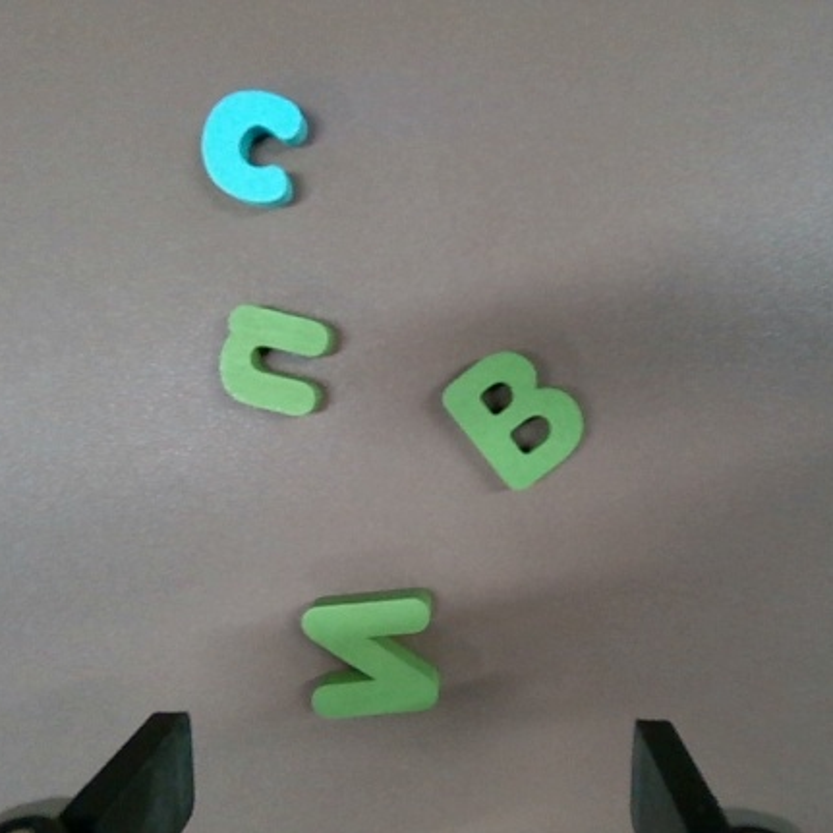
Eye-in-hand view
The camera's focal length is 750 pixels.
Of the small turquoise C-shaped letter seen at [250, 114] and the small bright green foam letter seen at [263, 329], the one with less distance to the fingertips is the small bright green foam letter.
Counting only the direction the gripper points, the green n-shaped letter seen at [391, 681] is ahead of the jaw tips by 2.4 centimeters.
In the plane at right angles to the fingers, the tool must move to align with the green n-shaped letter seen at [391, 681] by 0.7 centimeters to the left and 0.8 centimeters up.
